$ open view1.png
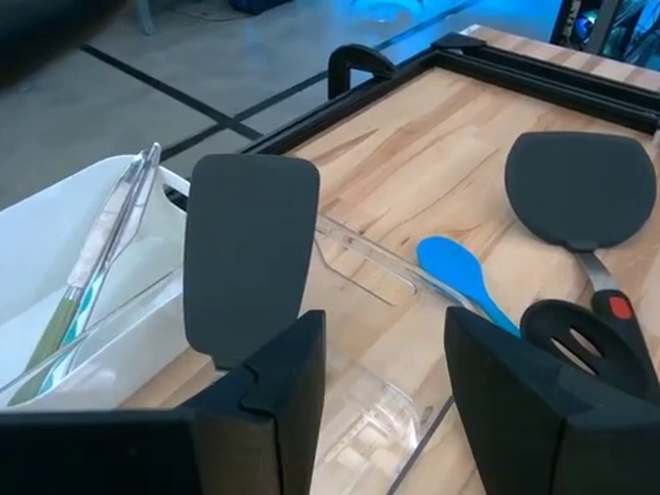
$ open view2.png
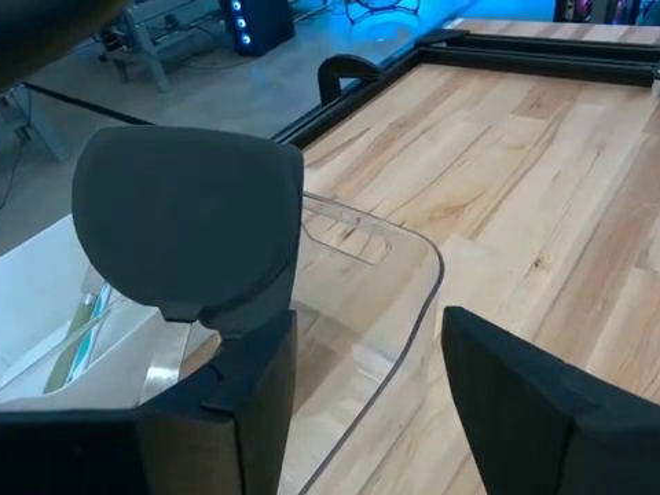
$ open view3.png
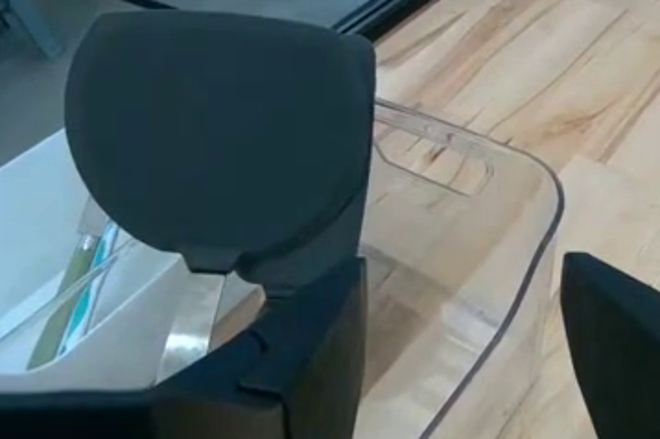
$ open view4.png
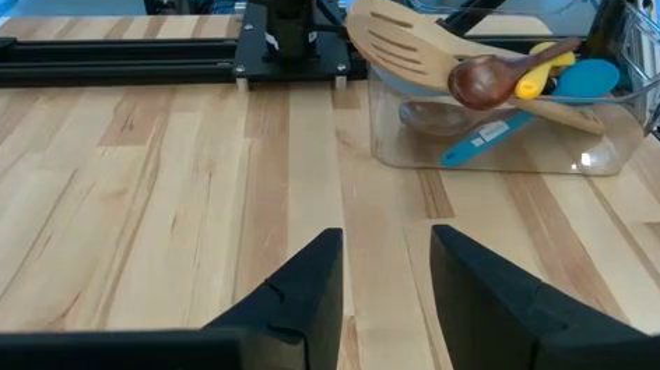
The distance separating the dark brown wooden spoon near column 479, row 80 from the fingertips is 238 mm.
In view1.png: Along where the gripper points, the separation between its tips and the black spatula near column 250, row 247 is 142 mm.
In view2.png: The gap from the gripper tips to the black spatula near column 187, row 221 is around 178 mm.
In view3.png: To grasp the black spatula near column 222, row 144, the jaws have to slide left.
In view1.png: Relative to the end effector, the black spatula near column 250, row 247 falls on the left.
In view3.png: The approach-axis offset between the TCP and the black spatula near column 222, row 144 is 149 mm.
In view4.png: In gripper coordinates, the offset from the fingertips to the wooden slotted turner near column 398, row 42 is 23 mm to the right, 30 mm up and 235 mm forward.
